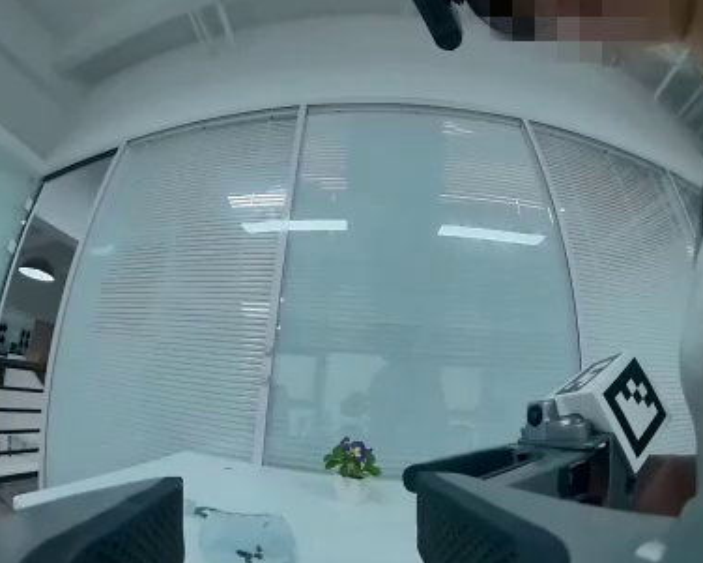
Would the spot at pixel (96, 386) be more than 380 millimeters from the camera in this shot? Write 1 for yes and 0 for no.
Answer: 1
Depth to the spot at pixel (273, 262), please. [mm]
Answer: 1023 millimeters
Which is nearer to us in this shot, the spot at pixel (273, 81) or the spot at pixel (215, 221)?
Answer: the spot at pixel (215, 221)
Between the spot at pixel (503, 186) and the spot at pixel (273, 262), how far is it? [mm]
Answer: 997 millimeters
